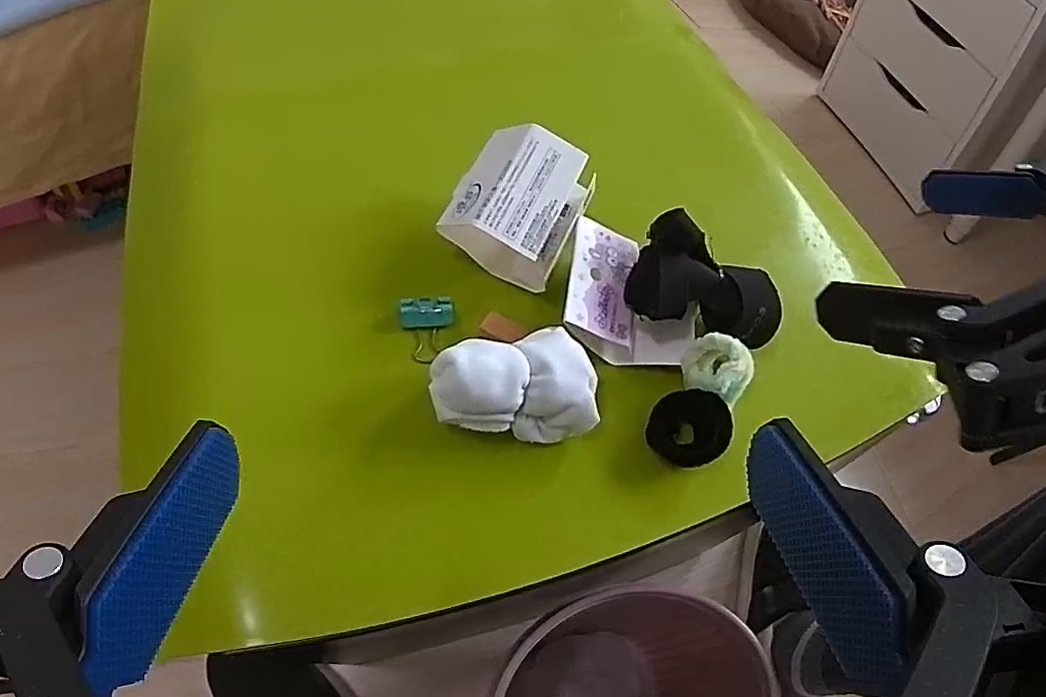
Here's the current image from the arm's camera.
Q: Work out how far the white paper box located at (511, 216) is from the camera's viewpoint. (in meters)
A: ~0.286 meters
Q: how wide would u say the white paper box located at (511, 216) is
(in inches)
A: ~2.4 inches
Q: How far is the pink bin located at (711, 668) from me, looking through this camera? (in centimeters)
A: ~39.6 centimeters
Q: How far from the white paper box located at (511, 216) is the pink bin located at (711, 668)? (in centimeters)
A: ~40.3 centimeters
